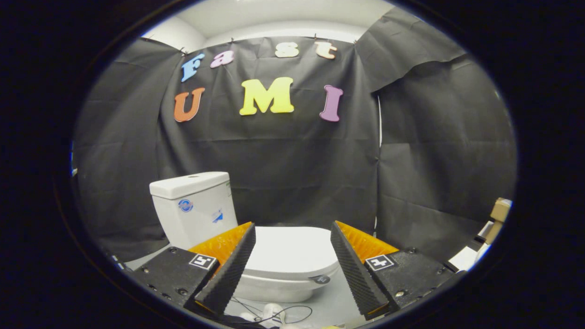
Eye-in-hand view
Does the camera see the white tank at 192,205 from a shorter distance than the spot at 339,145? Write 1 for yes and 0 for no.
1
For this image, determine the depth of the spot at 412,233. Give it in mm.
557 mm
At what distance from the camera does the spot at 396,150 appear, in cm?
77.8 cm
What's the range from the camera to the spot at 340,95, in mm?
974 mm
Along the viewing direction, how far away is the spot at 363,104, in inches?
36.4 in
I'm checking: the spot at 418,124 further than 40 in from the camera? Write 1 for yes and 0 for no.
0
